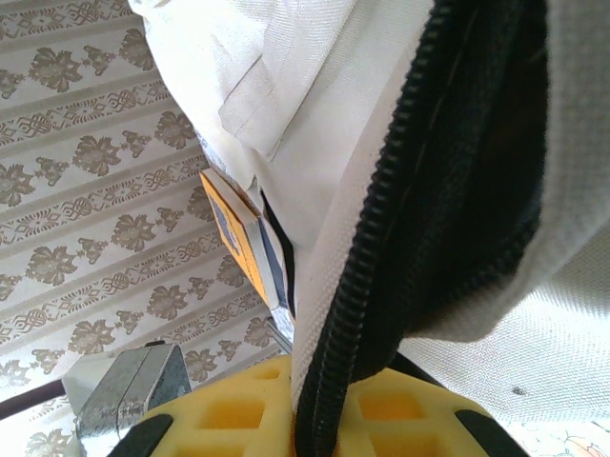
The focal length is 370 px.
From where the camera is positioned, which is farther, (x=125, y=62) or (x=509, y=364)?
(x=125, y=62)

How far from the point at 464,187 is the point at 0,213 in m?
0.713

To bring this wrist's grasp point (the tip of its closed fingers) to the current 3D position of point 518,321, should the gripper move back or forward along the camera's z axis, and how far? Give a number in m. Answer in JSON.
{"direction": "forward", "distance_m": 0.064}

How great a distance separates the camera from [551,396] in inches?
6.22

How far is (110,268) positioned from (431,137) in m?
0.688

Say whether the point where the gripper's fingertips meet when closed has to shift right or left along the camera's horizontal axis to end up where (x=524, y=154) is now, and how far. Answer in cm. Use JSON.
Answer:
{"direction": "right", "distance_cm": 3.0}

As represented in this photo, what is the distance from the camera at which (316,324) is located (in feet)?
0.198

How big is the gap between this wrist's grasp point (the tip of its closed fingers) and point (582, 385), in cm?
11.7

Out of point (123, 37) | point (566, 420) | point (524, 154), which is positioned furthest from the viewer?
point (123, 37)

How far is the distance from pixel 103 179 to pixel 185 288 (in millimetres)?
237

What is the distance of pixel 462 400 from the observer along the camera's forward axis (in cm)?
6.6

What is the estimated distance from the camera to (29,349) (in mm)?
594

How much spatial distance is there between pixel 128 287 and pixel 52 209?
6.80 inches

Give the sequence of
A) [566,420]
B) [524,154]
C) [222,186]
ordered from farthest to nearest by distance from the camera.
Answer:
[222,186]
[566,420]
[524,154]

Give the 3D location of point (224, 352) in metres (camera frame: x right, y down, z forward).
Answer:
(-0.164, 0.245, 0.731)

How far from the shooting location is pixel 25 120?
0.569 metres

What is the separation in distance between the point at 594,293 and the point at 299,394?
0.372ft

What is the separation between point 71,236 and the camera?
0.607m

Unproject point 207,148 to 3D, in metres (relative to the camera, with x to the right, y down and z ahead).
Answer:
(-0.152, -0.121, 0.561)

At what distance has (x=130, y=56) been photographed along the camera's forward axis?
62.0 cm

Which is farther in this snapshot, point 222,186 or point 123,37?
point 123,37

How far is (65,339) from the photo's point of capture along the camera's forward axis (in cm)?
61.5

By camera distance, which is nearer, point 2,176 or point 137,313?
point 2,176

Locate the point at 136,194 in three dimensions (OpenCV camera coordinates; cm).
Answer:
(-29.6, -5.8, 64.2)

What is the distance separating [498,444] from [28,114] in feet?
2.370

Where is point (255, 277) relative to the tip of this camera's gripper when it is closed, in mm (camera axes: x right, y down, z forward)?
(-71, 31, 406)

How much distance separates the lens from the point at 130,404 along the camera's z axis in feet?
0.382
